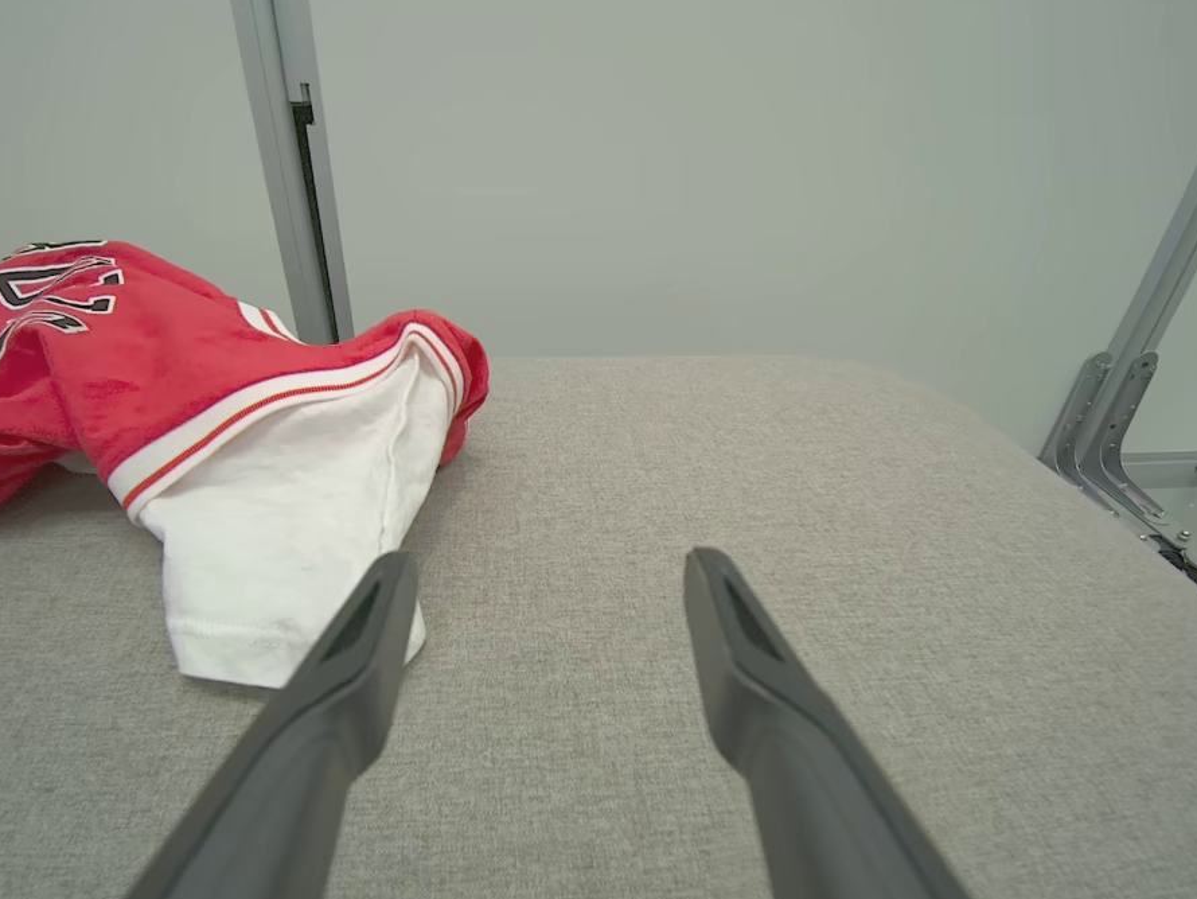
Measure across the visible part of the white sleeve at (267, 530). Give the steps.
True size ≈ 12.5 cm
Endpoints: (172, 645), (415, 352)
Size in pixels = √((415 - 172)² + (645 - 352)²) = 381 px
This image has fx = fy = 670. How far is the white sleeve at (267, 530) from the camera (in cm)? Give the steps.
Distance = focal length × true size / size in pixels = 670 × 12.5 / 381 = 22.0 cm
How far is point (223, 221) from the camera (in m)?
0.692
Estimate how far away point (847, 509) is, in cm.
30.2
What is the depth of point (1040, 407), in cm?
90.0
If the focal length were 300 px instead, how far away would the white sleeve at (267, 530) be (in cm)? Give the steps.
Distance = focal length × true size / size in pixels = 300 × 12.5 / 381 = 9.8 cm
